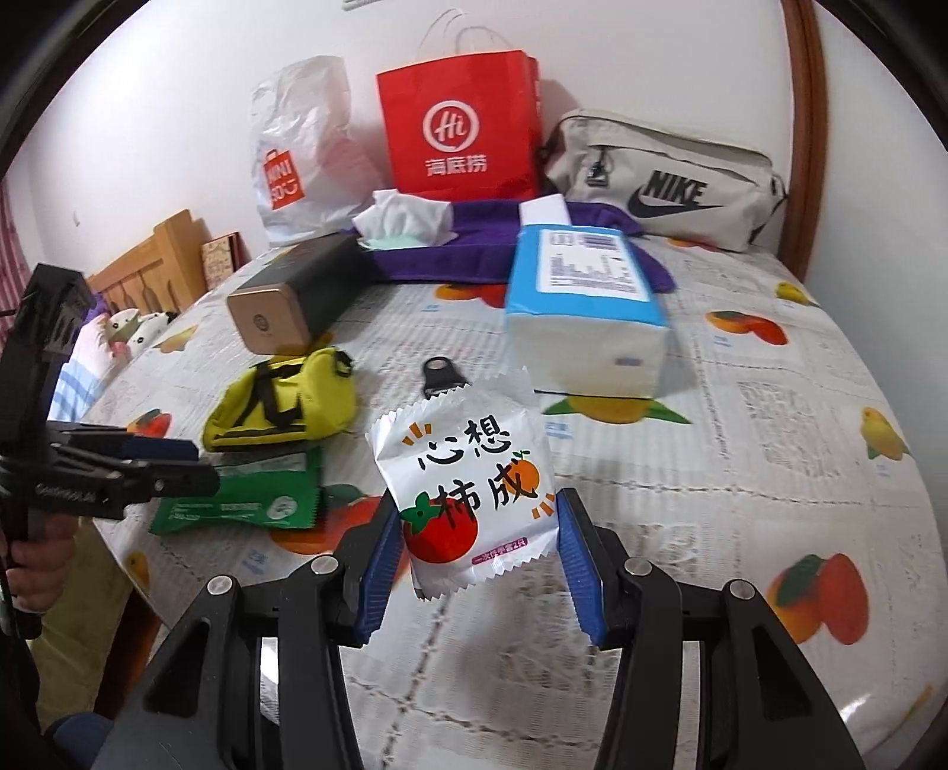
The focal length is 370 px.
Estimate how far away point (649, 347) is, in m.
0.181
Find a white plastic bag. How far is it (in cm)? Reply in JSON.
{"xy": [297, 160], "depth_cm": 41.5}
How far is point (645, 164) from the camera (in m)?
0.378
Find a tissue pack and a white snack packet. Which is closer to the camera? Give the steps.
Tissue pack: at (403, 223), depth ≈ 38.0 cm
White snack packet: at (468, 486), depth ≈ 10.8 cm
Comparison: 10.8 < 38.0
Answer: white snack packet
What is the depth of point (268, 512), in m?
0.160
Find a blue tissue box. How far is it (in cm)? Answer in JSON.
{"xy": [584, 297], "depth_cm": 18.7}
